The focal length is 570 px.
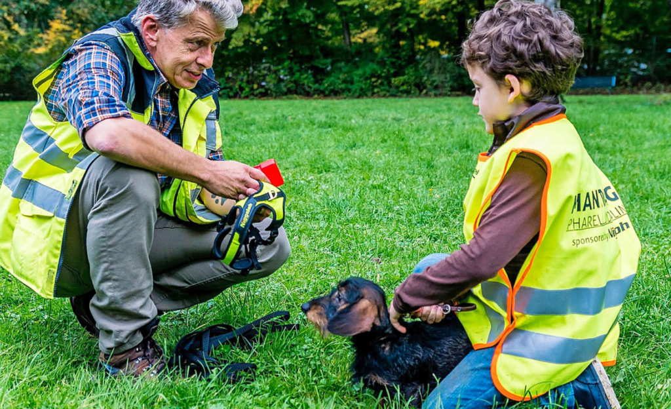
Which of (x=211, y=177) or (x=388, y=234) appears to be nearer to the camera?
(x=211, y=177)

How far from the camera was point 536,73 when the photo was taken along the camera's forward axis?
7.25 feet

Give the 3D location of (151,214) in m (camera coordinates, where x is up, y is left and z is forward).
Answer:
(-0.05, 0.82, 2.56)

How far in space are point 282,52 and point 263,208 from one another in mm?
26460

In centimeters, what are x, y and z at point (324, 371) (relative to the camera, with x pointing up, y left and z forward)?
(-80, 5, 275)

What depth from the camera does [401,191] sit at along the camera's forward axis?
574cm

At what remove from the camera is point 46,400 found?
227 centimetres

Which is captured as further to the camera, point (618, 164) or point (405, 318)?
point (618, 164)

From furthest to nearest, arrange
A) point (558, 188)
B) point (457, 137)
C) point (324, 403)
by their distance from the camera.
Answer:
point (457, 137) > point (324, 403) > point (558, 188)

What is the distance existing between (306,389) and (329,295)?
0.43 m

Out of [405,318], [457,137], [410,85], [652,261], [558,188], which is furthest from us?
[410,85]

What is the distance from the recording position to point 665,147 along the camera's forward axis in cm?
842

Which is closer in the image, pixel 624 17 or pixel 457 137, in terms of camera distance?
pixel 457 137

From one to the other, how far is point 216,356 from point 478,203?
4.85ft

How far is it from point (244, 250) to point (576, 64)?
5.66ft

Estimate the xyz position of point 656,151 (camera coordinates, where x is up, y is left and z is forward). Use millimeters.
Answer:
(748, -4492, 8039)

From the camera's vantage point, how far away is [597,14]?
104 ft

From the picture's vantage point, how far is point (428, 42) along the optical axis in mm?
30094

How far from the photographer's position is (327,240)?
4.45 m

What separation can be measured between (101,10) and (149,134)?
103 feet

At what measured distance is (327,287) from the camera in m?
3.66

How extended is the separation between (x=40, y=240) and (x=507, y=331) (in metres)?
2.05

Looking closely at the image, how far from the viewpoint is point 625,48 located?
30.2 meters
